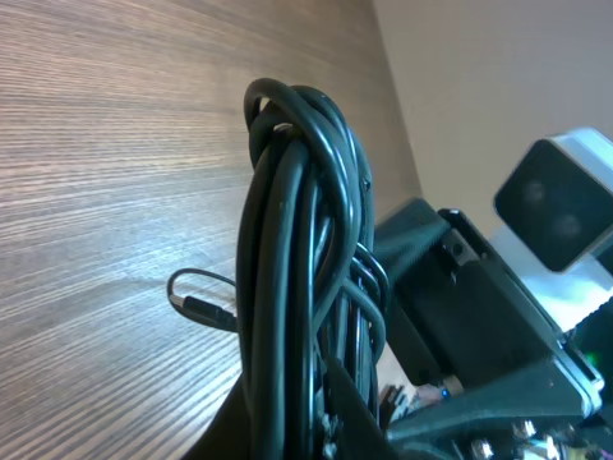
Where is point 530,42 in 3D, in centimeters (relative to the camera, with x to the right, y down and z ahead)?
(40.5, -33.8, 75.1)

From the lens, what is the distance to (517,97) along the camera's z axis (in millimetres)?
778

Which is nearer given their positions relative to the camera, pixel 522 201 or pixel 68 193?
pixel 522 201

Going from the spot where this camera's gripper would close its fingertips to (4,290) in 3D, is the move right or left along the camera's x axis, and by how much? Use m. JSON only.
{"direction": "left", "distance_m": 0.158}

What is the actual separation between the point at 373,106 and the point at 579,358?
2.087 feet

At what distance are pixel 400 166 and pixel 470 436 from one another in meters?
0.688

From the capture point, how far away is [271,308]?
7.1 cm

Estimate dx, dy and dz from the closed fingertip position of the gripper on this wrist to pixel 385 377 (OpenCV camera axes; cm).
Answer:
(11.3, 17.2, 48.5)

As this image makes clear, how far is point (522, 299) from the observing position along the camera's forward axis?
0.561 ft

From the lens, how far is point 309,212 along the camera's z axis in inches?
3.12

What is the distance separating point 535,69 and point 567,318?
73.8 centimetres

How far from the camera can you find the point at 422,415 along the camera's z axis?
0.133 meters

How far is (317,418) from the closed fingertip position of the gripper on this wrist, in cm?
2.6

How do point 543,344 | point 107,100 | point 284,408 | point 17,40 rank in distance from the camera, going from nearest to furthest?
1. point 284,408
2. point 543,344
3. point 17,40
4. point 107,100

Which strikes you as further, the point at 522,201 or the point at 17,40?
the point at 17,40

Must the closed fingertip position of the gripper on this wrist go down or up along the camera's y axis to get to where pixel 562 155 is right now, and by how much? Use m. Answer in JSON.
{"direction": "up", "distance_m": 0.061}

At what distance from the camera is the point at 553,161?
15.3 centimetres

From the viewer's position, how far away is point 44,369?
0.739 feet

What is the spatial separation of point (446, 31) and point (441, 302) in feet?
2.569

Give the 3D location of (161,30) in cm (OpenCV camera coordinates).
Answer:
(-12.3, -16.9, 34.6)

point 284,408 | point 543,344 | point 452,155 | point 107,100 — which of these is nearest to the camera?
point 284,408

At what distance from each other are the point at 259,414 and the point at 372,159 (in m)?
0.651

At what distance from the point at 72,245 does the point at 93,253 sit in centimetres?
1.4

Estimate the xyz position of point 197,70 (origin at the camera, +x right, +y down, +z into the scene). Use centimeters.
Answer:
(-10.0, -14.5, 37.5)

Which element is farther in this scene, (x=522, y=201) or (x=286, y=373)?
(x=522, y=201)

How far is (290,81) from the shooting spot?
512 mm

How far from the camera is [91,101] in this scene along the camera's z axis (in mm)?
279
